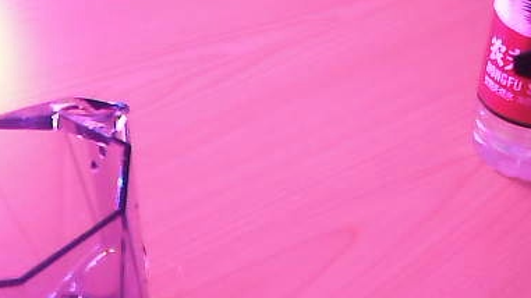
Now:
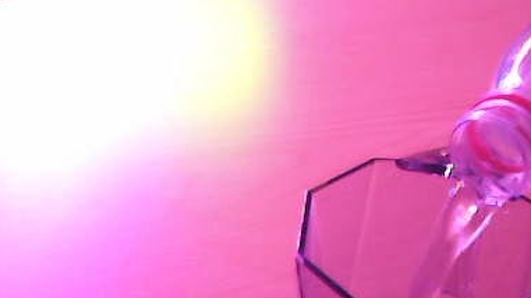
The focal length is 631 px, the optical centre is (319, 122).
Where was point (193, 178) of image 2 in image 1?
out of view
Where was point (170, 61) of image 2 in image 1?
out of view
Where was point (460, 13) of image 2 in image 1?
out of view
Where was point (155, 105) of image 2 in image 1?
out of view
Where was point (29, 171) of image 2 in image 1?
out of view
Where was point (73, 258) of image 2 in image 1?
out of view
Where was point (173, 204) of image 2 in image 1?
out of view
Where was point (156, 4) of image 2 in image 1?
out of view
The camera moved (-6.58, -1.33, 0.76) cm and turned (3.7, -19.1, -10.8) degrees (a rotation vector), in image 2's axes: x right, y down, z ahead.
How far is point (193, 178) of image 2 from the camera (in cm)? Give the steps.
Match in image 1: out of view, so can't triangulate
Estimated depth ≈ 39.4 cm
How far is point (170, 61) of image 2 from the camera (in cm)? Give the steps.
Match in image 1: out of view, so can't triangulate
Estimated depth ≈ 54.5 cm
